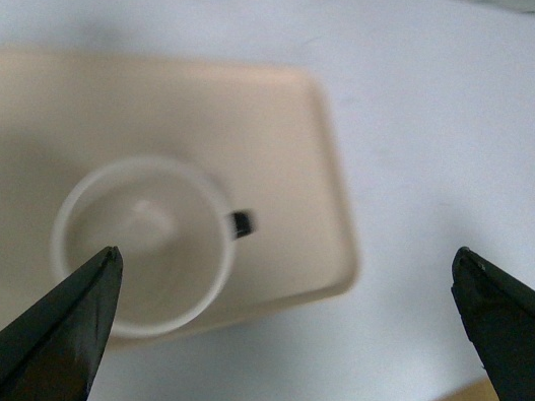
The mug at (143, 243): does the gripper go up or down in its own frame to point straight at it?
For pointing at the mug at (143, 243), the required vertical shift in gripper coordinates is down.
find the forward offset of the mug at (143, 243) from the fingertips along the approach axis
Along the tool axis, the mug at (143, 243) sits beyond the tool tip by 14.9 cm.
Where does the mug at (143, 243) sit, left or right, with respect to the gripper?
To line up with the mug at (143, 243), the gripper must shift left.
